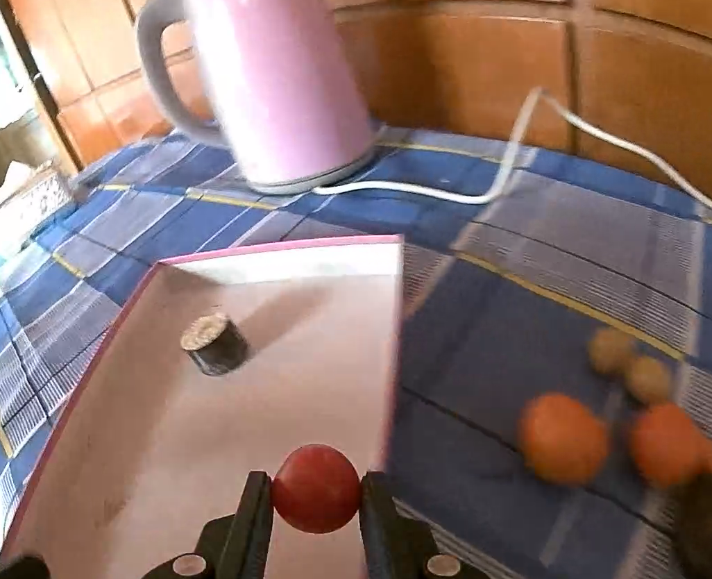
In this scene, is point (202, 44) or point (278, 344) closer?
point (278, 344)

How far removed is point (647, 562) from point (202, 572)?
0.176m

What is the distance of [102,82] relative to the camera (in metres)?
0.850

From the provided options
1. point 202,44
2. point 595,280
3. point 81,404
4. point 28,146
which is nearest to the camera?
point 81,404

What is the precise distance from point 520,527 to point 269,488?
0.373ft

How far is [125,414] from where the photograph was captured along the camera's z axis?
22.3 centimetres

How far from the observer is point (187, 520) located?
16.5cm

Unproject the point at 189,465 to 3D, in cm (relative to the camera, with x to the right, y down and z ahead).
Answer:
(-8.4, 8.7, 18.9)

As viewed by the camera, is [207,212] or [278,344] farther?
[207,212]

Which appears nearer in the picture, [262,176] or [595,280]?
[595,280]

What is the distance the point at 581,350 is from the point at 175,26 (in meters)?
0.769

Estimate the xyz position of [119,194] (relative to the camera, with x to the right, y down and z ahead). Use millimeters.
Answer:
(-358, -163, 579)

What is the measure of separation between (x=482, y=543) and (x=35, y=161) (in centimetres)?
446.9

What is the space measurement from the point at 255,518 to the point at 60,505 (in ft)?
0.599

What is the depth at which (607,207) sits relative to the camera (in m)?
0.303

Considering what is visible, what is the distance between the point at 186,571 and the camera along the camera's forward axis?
2.42 inches

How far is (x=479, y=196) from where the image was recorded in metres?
0.335

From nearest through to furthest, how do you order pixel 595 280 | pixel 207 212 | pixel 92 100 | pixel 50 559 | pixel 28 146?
pixel 50 559 < pixel 595 280 < pixel 207 212 < pixel 92 100 < pixel 28 146

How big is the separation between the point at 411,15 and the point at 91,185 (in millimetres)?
637

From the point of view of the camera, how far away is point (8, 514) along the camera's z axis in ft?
0.591

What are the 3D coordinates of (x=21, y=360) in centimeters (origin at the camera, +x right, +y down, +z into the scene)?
(-30.3, 5.1, 29.8)

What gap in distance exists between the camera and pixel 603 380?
0.195 metres

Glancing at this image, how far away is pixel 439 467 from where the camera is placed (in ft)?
0.574
